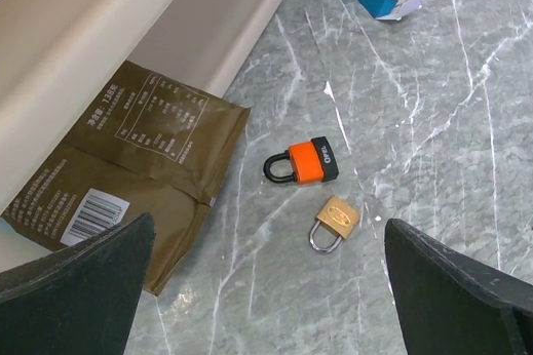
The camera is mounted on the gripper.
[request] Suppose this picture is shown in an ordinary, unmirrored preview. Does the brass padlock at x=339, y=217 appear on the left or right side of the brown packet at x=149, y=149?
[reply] right
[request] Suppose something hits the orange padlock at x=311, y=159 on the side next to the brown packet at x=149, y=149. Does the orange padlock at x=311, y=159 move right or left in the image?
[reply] right
